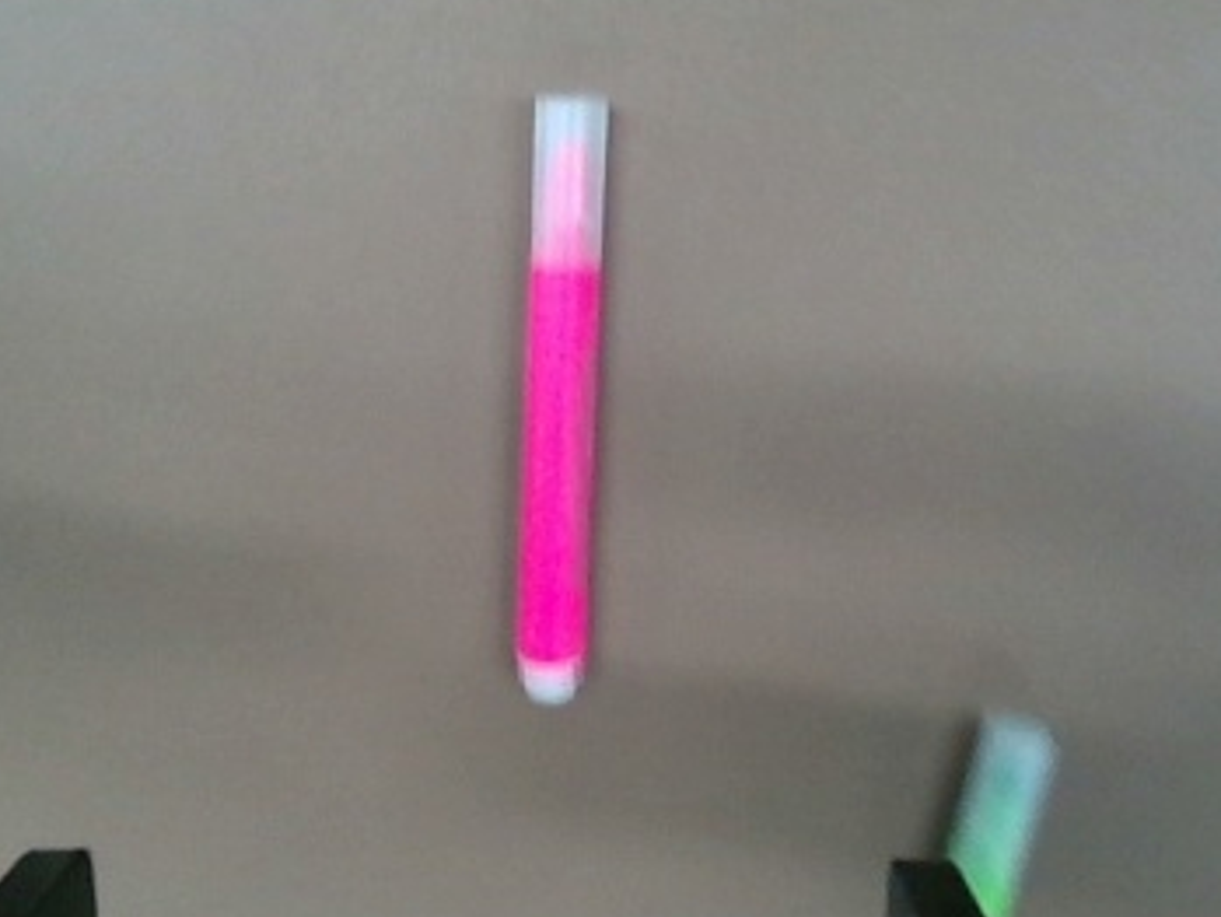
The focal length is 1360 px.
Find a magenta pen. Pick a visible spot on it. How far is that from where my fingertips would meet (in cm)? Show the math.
Where the fingertips would meet: at (507, 894), depth ≈ 16.4 cm
Magenta pen: at (568, 124), depth ≈ 28.7 cm
Ahead = object depth - fingertip depth = 28.7 - 16.4 = 12.3 cm
Right of the fingertips ≈ 0.5 cm
Down from the fingertips ≈ -11.8 cm
Total distance = sqrt(ahead^2 + right^2 + down^2) = sqrt(12.3^2 + 0.5^2 + (-11.8)^2) = 17.1 cm
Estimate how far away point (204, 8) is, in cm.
28.9
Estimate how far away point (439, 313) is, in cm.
30.0
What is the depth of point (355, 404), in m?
0.304
